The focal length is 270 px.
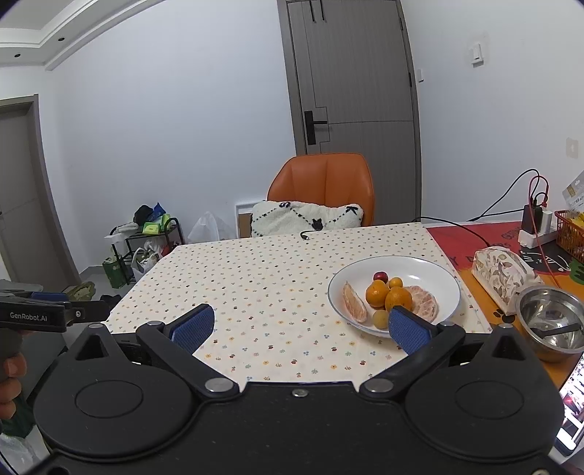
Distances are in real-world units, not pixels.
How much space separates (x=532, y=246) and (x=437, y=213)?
117.8 centimetres

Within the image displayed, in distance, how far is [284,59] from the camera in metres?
1.535

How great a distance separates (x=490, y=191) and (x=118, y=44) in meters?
2.792

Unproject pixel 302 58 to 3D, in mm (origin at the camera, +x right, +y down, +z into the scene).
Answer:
(16, -1219, 1530)

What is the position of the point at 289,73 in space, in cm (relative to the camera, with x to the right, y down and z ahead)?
(-7.2, -111.8, 157.7)

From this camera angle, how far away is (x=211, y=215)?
5.906 ft

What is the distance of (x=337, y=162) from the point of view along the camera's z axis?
3.653ft

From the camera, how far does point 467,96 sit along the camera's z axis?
38.31 inches

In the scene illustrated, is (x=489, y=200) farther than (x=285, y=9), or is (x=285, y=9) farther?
(x=285, y=9)

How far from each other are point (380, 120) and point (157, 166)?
1684mm

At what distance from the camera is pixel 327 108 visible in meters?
1.665

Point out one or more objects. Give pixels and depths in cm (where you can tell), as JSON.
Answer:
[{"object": "steel bowl", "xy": [551, 322]}, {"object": "patterned pouch", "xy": [504, 274], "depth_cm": 33.7}, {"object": "white plate", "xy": [434, 270], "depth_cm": 41.7}, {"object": "small yellow-green fruit", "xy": [380, 319], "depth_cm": 34.9}, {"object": "red fruit", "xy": [380, 276], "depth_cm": 44.3}]

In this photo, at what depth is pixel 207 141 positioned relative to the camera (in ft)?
5.878

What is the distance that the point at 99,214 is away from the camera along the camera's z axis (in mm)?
2047

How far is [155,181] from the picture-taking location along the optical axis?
75.34 inches

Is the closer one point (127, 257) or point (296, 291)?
point (296, 291)

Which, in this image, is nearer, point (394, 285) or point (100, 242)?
point (394, 285)

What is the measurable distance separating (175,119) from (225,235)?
3.134 ft
